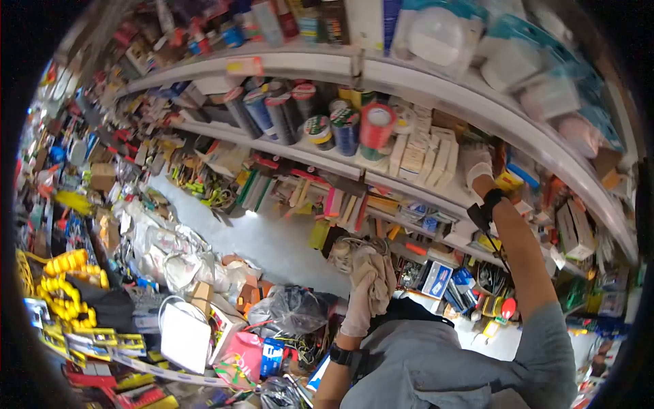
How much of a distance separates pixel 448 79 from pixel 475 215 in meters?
0.303

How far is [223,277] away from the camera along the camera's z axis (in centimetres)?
128.1

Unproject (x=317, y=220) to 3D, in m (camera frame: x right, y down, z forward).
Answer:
(-0.089, 0.056, 1.255)

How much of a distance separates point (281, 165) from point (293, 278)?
0.960 m

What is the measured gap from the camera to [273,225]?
1.405 m

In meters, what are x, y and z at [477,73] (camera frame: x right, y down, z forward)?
(0.191, -0.182, 0.181)

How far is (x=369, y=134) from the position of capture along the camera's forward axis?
0.435 metres

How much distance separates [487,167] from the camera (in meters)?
0.385

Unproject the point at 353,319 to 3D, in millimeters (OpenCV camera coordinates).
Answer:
(41, 214, 375)

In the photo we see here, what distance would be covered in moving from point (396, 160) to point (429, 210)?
0.357 m

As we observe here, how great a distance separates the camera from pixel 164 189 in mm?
1797

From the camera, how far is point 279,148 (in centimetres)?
63.2

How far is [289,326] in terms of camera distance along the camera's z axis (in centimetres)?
88.8

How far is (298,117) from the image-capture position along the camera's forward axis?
523 millimetres

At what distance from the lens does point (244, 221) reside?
1.495m

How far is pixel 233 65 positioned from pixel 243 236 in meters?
1.414
